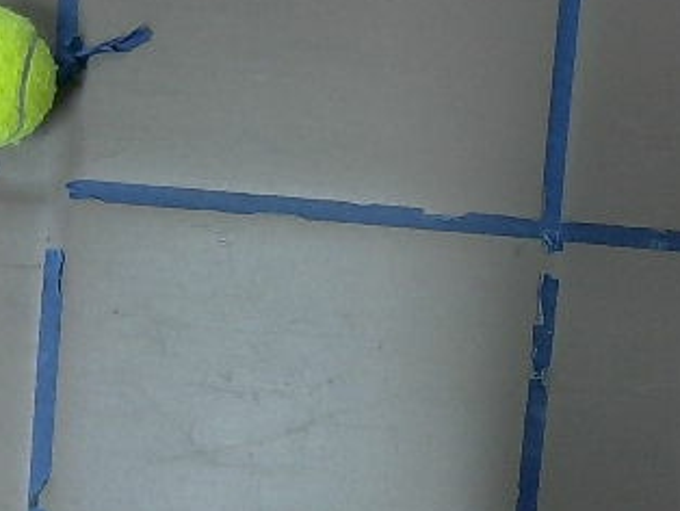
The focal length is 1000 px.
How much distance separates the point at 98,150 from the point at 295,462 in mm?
180

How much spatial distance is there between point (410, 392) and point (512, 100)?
0.495ft

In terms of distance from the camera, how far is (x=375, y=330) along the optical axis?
19.36 inches

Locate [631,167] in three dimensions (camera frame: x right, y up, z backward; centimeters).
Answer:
(14.0, 4.2, -47.1)

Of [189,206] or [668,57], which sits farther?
[189,206]

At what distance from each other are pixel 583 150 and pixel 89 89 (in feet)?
0.786

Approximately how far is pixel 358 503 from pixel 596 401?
128 millimetres

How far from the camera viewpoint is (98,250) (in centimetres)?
50.2

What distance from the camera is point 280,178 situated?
19.26 inches

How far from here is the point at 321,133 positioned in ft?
1.591

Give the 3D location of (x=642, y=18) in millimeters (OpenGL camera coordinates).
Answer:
(144, 113, -464)

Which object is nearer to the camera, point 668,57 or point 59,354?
point 668,57

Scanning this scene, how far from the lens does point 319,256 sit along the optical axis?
19.33 inches

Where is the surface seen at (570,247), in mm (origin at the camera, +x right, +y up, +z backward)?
(112, 4, -478)

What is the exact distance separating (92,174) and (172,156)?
40 mm

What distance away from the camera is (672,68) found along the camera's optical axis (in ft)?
1.525

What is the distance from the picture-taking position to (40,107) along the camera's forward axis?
462 mm

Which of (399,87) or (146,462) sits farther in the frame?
(146,462)

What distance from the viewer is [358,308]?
492 mm

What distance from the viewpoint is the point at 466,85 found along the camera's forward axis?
476 millimetres

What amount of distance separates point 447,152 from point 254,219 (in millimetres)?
99
